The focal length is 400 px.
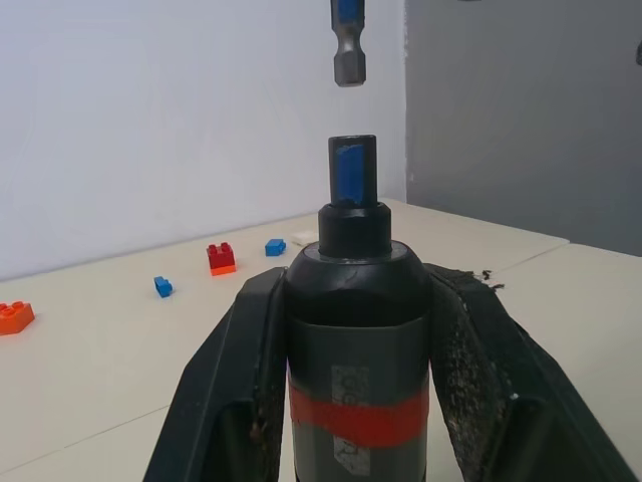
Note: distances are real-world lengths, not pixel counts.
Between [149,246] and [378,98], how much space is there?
52.0 cm

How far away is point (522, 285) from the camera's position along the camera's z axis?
1.380ft

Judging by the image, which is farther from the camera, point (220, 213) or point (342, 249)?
point (220, 213)

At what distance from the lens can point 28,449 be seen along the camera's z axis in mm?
248

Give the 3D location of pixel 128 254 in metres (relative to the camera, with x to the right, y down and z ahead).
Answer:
(-0.298, 0.018, 0.615)

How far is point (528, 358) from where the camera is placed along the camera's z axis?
2.46 inches

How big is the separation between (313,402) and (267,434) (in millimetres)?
23

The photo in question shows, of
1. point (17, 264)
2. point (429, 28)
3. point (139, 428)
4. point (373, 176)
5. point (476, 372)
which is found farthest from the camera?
point (429, 28)

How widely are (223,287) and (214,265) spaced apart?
0.047 meters

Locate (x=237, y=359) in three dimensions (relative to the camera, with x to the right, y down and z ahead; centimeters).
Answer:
(-1.4, 1.9, 6.5)

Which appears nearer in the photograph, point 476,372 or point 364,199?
point 476,372

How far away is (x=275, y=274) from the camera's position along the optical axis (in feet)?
0.296

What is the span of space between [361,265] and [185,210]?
0.615 m

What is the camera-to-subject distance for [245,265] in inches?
20.82

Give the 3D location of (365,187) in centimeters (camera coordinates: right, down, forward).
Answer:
(1.0, -1.2, 8.4)

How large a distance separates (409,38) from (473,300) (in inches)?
33.74

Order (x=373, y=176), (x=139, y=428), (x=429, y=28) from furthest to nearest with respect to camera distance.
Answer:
(x=429, y=28)
(x=139, y=428)
(x=373, y=176)

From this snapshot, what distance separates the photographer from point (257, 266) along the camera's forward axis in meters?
0.521

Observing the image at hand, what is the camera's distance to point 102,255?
0.598 meters

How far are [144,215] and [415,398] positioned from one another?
2.008 feet

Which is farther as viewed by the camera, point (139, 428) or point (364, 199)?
point (139, 428)

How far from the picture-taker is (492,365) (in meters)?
0.062

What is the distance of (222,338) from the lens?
69 millimetres
